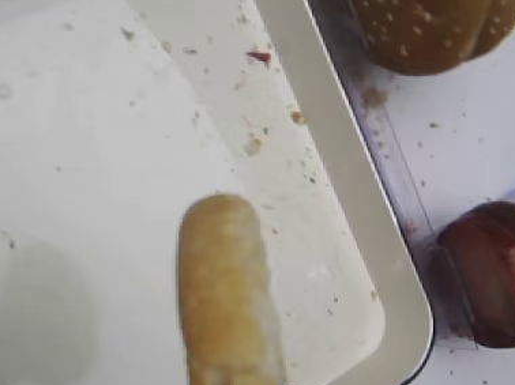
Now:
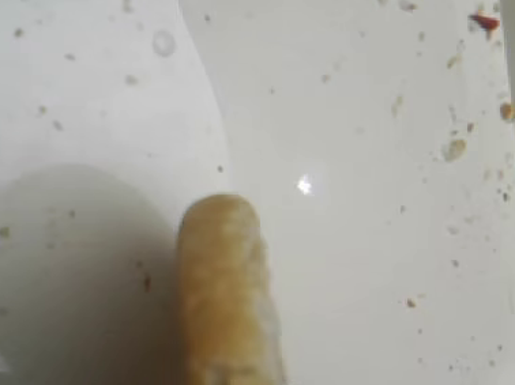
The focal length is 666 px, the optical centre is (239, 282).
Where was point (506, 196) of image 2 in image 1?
[312, 180]
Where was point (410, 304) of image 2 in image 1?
hidden
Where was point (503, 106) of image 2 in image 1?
[293, 114]
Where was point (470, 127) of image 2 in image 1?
[266, 130]
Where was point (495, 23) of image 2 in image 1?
[269, 56]
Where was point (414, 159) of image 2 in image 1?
[219, 156]
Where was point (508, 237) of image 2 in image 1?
[322, 211]
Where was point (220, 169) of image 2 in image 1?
[55, 169]
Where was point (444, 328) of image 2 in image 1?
[275, 283]
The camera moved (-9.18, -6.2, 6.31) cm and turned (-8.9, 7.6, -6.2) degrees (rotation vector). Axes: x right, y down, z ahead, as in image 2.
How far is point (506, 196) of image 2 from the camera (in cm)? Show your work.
Same point in image 1: (312, 180)
Lens distortion: small
Corrected for the turn = (312, 180) rotated by (8.9, -7.6, 6.2) degrees = (241, 76)
Disparity in x = 241 - 506 = -265 px
Pixels from centre = 241 - 239 = 2 px
Depth = (focal length * move right - pixels from centre * move ahead) / disparity = (666 * (-9.18) - 2 * 6.31) / (-265) = (-6113.88 - 12.62) / (-265) = -6126.5 / (-265) = 23.1 cm
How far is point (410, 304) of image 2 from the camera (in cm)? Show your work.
Same point in image 1: hidden, so can't triangulate
Estimated depth ≈ 21.9 cm
